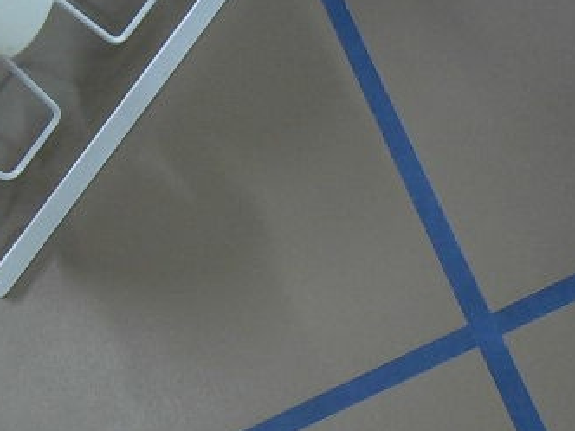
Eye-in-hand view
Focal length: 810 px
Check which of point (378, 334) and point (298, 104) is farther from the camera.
point (298, 104)
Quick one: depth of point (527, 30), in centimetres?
around 34.6 cm
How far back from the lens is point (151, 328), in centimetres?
around 36.7 cm
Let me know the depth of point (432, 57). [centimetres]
around 36.1 cm
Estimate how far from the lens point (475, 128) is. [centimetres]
around 33.9 cm
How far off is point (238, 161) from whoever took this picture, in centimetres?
around 38.2 cm
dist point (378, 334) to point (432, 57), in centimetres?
around 12.8 cm
